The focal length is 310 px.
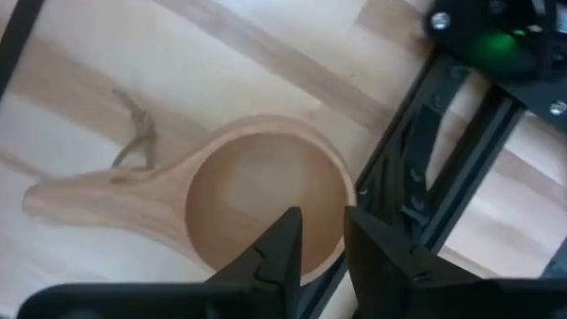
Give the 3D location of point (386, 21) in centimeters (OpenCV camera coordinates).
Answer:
(7.0, -9.4, 20.6)

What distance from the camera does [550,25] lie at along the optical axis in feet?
0.553

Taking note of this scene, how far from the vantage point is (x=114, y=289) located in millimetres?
35

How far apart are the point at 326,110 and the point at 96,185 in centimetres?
14.3

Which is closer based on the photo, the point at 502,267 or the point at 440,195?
the point at 440,195

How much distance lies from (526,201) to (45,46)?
1.187 feet

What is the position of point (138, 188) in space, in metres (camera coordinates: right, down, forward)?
(-0.066, 0.014, 0.142)

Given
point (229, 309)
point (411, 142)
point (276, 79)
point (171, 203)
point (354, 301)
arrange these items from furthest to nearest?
point (354, 301) → point (276, 79) → point (411, 142) → point (171, 203) → point (229, 309)

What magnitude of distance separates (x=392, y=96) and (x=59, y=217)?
206 millimetres

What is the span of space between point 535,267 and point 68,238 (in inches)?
14.48

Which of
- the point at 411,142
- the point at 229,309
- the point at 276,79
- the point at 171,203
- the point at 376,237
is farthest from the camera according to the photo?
the point at 276,79

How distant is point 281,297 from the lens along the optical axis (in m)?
0.061

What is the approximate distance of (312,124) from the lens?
8.41 inches

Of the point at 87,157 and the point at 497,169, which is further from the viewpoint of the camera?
the point at 497,169

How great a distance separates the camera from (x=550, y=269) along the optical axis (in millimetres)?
256

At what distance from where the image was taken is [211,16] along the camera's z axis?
0.638 ft

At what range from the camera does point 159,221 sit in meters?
0.147

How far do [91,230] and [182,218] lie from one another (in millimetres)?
104

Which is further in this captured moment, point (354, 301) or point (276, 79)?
point (354, 301)

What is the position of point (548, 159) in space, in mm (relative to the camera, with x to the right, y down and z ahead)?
(214, 0, 239)

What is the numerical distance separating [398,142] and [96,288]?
0.189m

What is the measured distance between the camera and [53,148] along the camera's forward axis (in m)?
0.197

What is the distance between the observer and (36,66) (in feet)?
0.619
